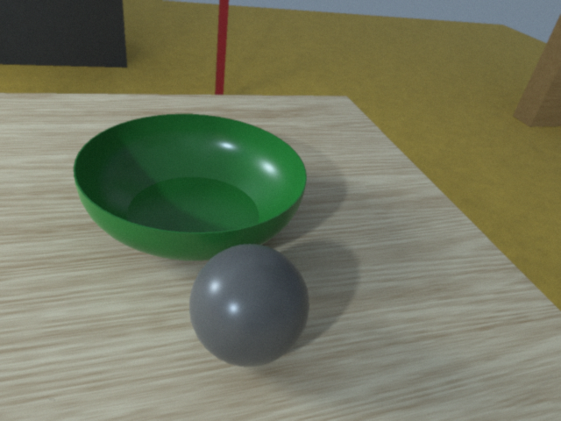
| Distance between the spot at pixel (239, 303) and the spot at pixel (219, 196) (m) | 0.178 |
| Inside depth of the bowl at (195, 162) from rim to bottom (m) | 0.046 |
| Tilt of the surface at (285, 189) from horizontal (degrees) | 51 |
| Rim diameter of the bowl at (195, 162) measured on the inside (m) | 0.166 |
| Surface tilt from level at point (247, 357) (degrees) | 84 |
